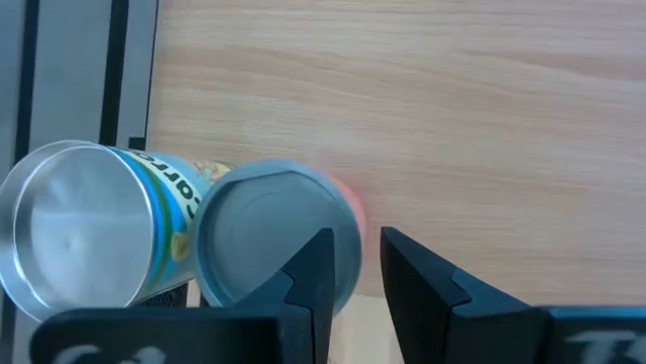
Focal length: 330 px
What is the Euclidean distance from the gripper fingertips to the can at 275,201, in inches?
1.4
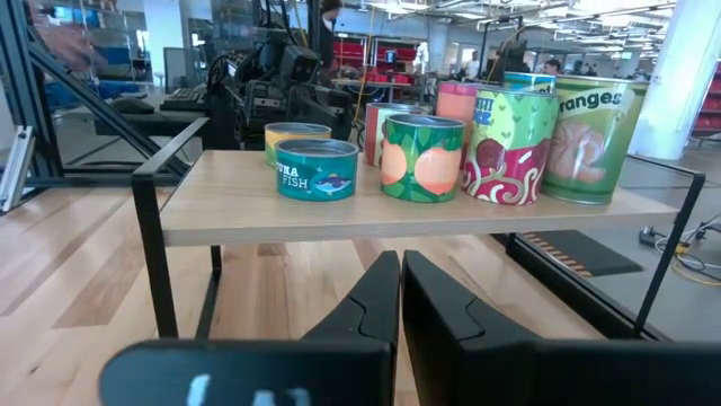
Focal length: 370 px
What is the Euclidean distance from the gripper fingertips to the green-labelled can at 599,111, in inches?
10.6
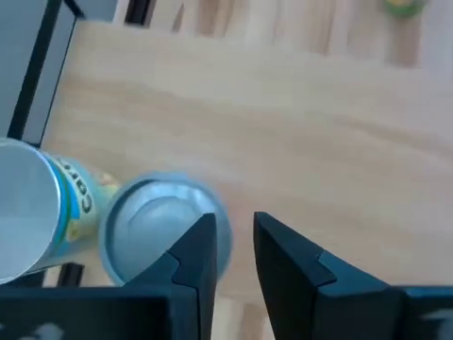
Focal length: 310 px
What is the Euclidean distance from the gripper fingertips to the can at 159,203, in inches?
2.1
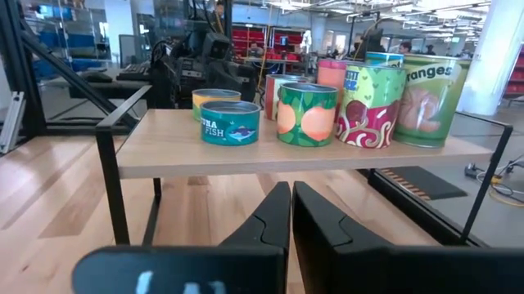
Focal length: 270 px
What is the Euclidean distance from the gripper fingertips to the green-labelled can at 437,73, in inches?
10.6
